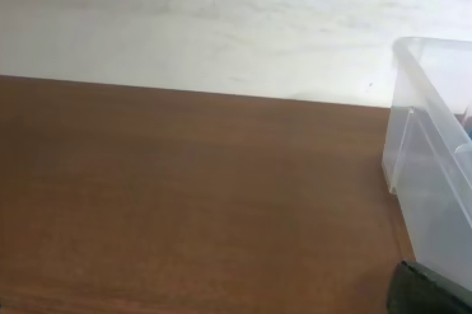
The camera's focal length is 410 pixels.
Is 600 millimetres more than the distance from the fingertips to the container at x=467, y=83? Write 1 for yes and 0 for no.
1
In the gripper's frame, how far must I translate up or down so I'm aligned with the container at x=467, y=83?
down: 63 millimetres
